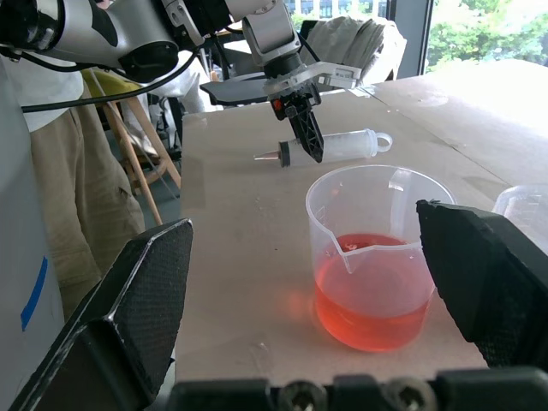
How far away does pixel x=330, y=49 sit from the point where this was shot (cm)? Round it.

103 centimeters

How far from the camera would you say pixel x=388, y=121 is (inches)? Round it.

23 inches

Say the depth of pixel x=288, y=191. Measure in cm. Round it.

43 centimeters

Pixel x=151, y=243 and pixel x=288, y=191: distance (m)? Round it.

0.36 meters

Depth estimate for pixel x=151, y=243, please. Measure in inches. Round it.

3 inches

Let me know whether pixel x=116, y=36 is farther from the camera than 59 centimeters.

no

